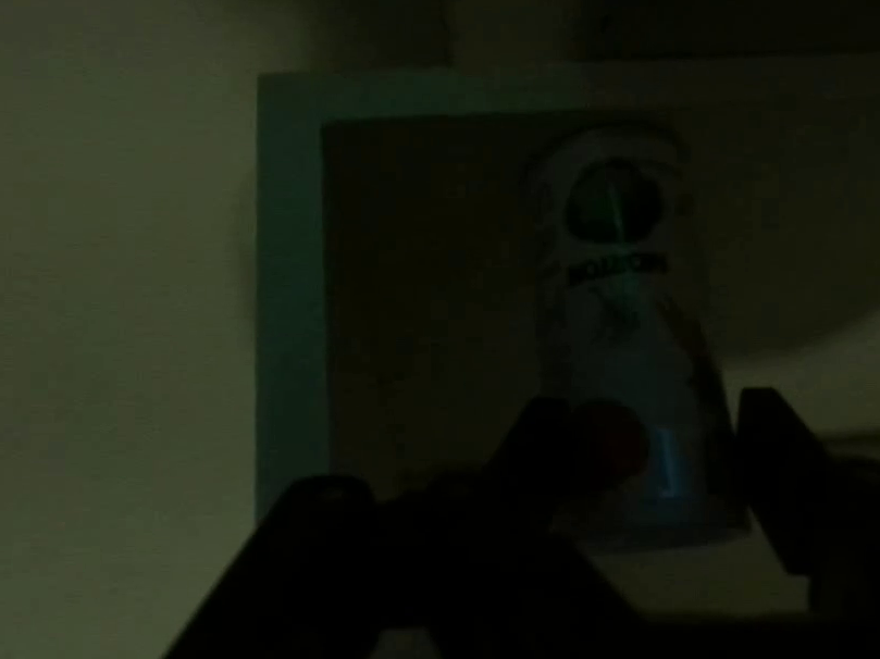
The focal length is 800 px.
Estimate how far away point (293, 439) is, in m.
0.145
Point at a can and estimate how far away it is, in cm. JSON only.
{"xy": [628, 357], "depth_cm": 16.2}
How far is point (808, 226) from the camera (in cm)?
24.7
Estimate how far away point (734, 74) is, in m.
0.183
